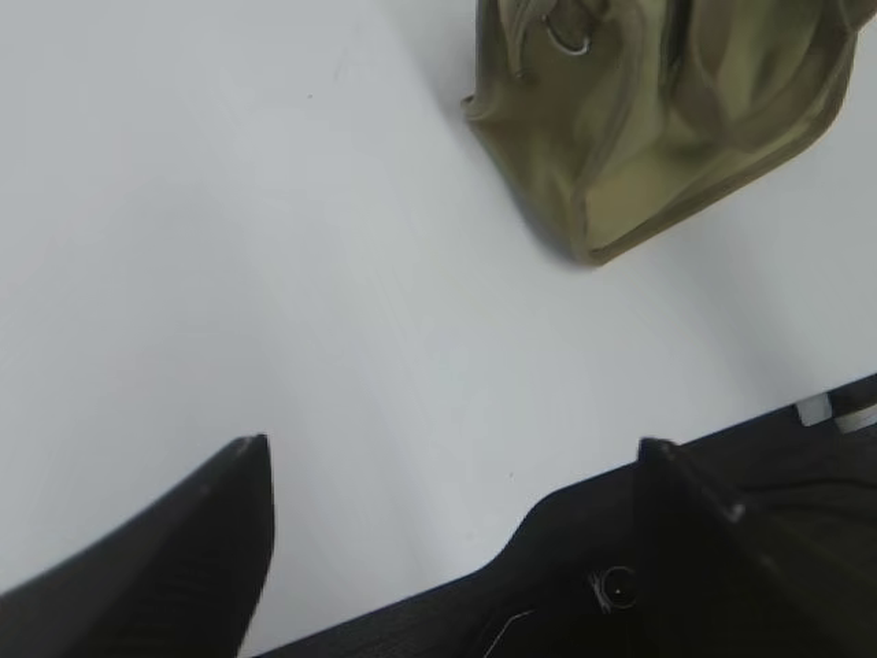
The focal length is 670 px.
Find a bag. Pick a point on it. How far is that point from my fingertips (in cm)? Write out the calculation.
Where the fingertips would meet: at (453, 505), depth: about 12.0 cm
Bag: at (625, 113), depth: about 31.9 cm
Ahead = object depth - fingertip depth = 31.9 - 12.0 = 19.9 cm
Right of the fingertips: about 8.5 cm
Down from the fingertips: about -12.6 cm
Total distance = sqrt(ahead^2 + right^2 + down^2) = sqrt(19.9^2 + 8.5^2 + (-12.6)^2) = 25.0 cm
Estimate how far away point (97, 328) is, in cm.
38.6
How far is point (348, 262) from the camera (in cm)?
41.0
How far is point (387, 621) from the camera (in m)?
0.35
